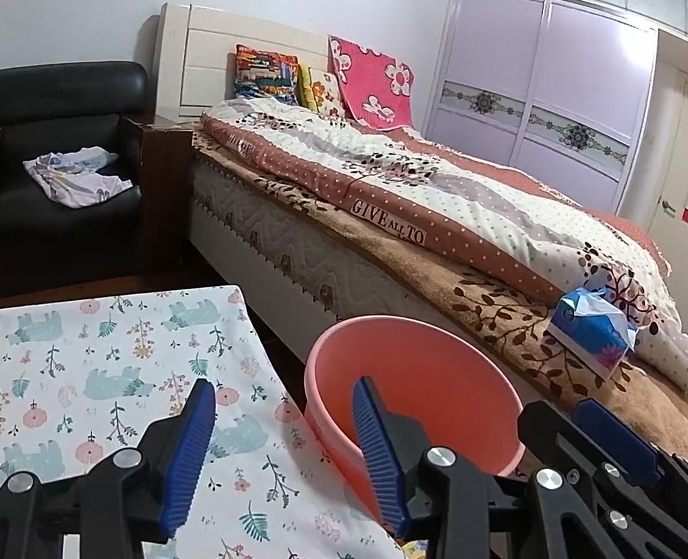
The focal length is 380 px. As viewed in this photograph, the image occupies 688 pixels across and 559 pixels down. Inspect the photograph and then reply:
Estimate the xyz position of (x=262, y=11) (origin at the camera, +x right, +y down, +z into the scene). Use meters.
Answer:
(-0.385, -1.507, 1.676)

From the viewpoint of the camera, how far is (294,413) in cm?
30.3

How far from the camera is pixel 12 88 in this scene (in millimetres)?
941

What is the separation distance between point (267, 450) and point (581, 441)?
0.233 meters

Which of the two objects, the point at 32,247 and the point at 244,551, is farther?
the point at 32,247

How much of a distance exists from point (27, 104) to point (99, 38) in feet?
1.633

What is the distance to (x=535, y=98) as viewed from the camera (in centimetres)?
235.3

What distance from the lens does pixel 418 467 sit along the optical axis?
0.259ft

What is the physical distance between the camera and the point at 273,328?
1.010 meters

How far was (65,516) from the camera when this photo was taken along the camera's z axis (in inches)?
1.98

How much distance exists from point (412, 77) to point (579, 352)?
2.648 meters

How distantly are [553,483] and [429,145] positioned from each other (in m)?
2.160

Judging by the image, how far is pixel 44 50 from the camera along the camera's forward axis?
1.052 metres

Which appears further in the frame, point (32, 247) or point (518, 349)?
point (32, 247)

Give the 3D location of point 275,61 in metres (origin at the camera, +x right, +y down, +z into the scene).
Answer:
(-0.316, -1.139, 1.697)

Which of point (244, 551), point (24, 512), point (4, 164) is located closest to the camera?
point (24, 512)

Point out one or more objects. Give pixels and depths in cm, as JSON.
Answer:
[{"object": "pink bucket", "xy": [410, 361], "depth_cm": 43.1}, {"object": "blue tissue pack", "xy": [590, 330], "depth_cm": 46.9}, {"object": "black armchair", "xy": [63, 172], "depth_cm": 94.9}, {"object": "bed", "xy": [440, 220], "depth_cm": 67.9}, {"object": "floral cloth", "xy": [14, 385], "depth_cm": 22.7}]

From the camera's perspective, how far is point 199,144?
122.8cm
